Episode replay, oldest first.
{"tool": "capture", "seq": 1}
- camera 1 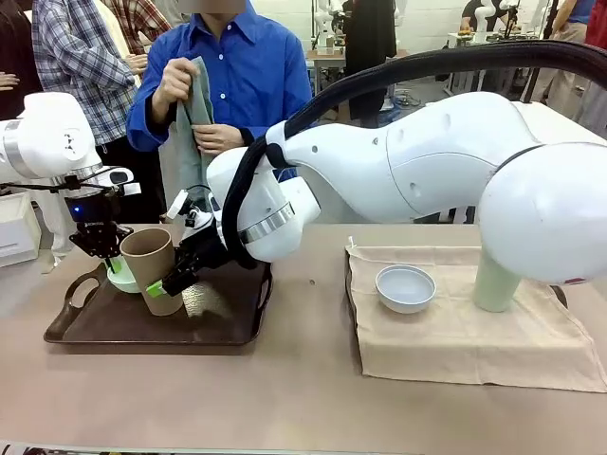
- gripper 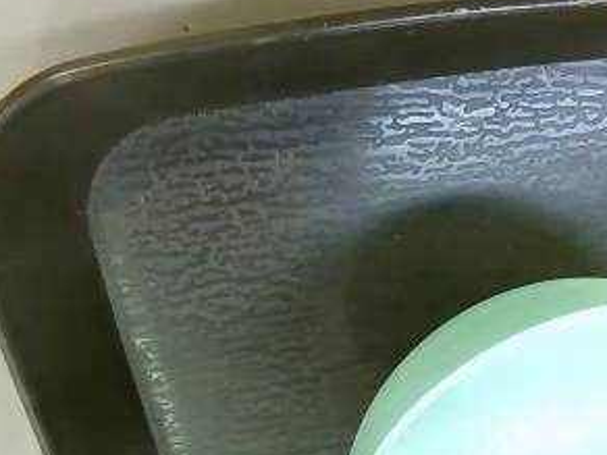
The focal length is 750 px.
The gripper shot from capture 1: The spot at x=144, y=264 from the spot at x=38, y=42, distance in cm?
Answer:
5.5 cm.
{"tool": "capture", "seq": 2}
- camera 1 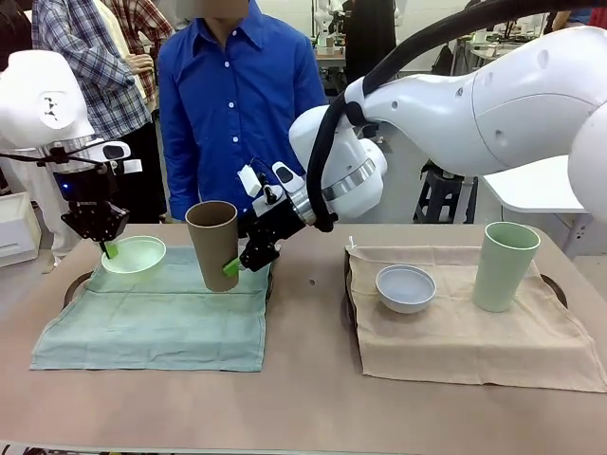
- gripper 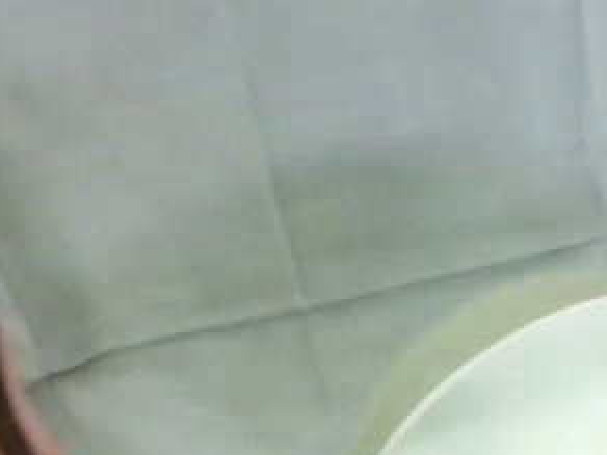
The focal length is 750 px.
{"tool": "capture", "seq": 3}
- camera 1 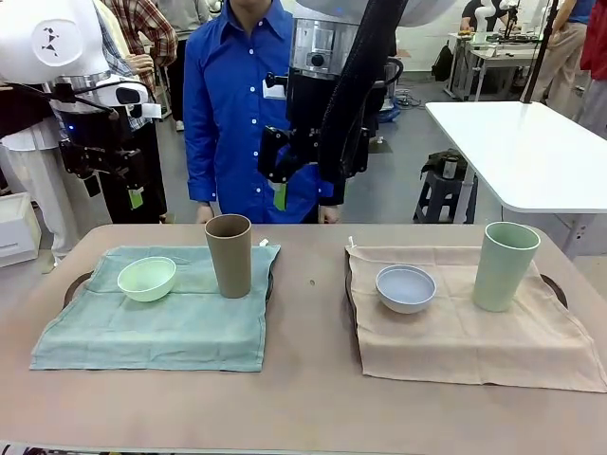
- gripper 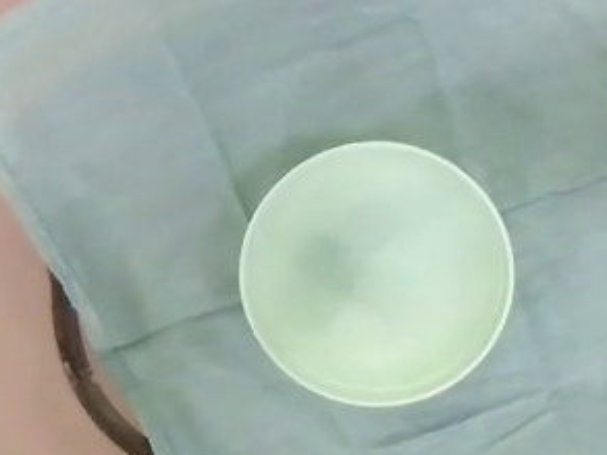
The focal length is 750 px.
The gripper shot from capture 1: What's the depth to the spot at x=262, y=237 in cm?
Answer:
16.9 cm.
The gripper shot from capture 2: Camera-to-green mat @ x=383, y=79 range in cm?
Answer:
22.9 cm.
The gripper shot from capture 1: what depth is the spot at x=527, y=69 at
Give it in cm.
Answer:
15.9 cm.
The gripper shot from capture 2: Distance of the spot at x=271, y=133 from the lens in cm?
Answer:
23.0 cm.
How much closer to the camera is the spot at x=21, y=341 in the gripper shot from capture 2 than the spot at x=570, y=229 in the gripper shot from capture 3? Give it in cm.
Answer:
11.5 cm.
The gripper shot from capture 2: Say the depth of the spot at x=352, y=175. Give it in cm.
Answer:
23.7 cm.
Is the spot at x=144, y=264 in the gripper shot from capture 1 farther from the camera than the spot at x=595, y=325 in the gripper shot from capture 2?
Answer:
Yes.
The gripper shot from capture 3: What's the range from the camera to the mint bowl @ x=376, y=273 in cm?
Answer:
35.5 cm.
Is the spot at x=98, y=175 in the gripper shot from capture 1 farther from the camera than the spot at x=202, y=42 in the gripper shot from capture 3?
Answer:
No.
